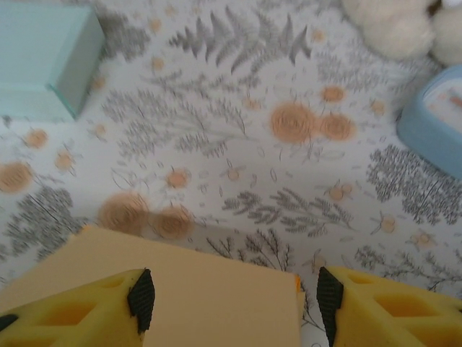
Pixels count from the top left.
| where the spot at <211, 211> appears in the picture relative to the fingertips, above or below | above |
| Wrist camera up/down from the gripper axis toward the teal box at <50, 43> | up |
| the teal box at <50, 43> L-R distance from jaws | 162 mm left |
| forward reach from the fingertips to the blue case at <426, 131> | 154 mm |
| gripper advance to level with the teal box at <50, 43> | 205 mm |
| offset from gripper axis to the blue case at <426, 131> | 161 mm right; 5 mm up |
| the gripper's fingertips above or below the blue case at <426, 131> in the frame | below |
